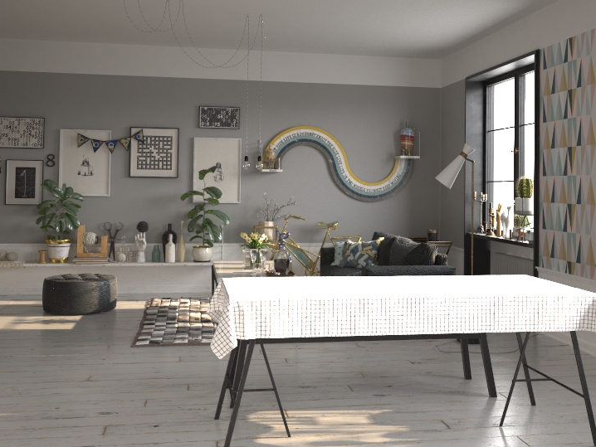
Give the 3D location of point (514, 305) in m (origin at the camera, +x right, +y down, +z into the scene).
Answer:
(1.07, 0.41, 3.64)

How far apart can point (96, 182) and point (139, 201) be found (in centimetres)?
55

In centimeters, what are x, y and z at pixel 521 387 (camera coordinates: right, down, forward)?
(148, 108, 490)

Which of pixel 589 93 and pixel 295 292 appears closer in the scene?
pixel 295 292

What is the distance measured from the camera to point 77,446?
3.80m

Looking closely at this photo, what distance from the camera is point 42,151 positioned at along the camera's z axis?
8769 millimetres

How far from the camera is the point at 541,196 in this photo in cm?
671

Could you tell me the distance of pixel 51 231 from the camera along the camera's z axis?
884 centimetres

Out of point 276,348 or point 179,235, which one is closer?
point 276,348

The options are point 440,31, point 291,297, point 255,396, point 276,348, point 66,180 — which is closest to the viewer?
point 291,297

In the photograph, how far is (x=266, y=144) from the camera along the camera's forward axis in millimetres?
9141

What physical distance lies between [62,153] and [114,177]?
25.6 inches

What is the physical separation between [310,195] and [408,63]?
2145mm

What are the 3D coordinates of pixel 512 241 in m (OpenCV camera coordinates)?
(2.16, 0.18, 7.34)

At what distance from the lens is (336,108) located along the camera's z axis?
9246mm

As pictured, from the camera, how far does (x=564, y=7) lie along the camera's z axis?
621cm

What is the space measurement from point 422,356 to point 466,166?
11.0 ft

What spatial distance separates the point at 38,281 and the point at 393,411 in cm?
576

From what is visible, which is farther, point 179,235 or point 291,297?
point 179,235

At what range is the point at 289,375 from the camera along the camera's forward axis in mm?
5196

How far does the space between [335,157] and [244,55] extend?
171 cm

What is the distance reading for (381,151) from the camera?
9.35m

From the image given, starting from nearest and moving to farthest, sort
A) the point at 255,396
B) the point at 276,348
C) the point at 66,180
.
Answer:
1. the point at 255,396
2. the point at 276,348
3. the point at 66,180
